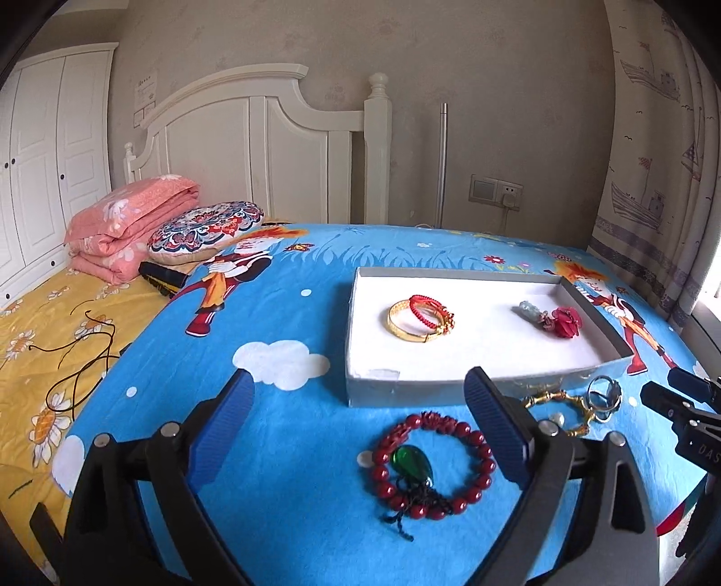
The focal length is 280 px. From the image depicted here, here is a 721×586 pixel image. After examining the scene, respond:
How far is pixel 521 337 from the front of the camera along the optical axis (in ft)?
0.85

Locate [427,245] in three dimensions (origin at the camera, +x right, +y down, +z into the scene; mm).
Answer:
(120, -90, 479)

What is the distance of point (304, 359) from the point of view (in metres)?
0.24

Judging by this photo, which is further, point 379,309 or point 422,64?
point 422,64

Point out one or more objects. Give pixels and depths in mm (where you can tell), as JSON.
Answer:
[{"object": "dark cord", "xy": [90, 362]}, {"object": "red bead bracelet", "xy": [384, 450]}, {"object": "patterned pillow", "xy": [207, 229], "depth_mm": 630}, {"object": "red flower clip", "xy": [565, 322], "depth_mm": 241}, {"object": "red cord bracelet", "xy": [422, 318]}, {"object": "white headboard", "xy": [253, 149], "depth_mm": 890}]

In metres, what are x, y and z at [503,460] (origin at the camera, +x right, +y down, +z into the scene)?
(0.045, 0.051, 0.068)

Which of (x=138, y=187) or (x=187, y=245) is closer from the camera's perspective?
(x=187, y=245)

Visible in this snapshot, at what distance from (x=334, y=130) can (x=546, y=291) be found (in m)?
0.78

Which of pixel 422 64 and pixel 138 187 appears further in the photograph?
pixel 138 187

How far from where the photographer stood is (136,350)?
0.23 m

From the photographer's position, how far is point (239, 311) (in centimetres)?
30.1

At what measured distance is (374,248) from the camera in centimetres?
45.6

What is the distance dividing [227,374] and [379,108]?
31.92 inches

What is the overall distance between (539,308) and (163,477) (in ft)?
1.25

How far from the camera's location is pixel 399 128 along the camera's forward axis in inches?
30.37

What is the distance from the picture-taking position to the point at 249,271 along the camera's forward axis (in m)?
0.38

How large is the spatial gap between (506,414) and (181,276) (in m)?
0.71

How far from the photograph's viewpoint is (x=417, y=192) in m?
0.86
